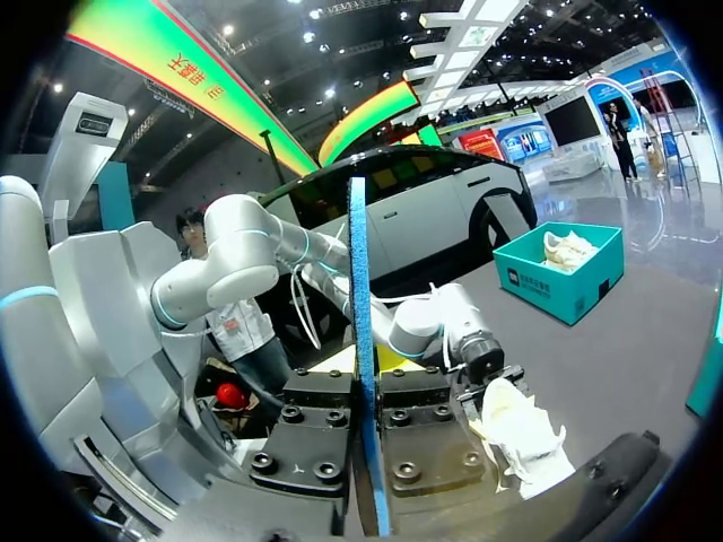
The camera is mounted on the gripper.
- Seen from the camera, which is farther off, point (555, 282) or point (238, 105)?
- Point (238, 105)
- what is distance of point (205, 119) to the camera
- Approx. 3.88m
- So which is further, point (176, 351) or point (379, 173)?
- Point (379, 173)
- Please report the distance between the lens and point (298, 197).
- Approx. 2.65m
